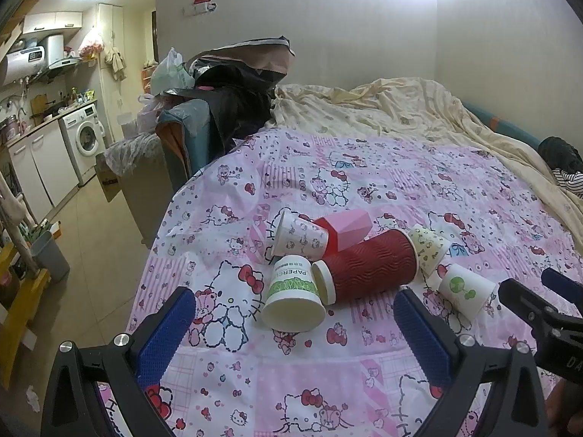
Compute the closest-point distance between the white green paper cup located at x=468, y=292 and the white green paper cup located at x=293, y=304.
around 18.0 cm
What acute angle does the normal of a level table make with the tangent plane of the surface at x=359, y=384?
around 90°
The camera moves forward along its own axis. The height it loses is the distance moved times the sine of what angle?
around 39°
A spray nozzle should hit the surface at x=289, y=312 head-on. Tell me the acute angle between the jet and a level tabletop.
around 14°
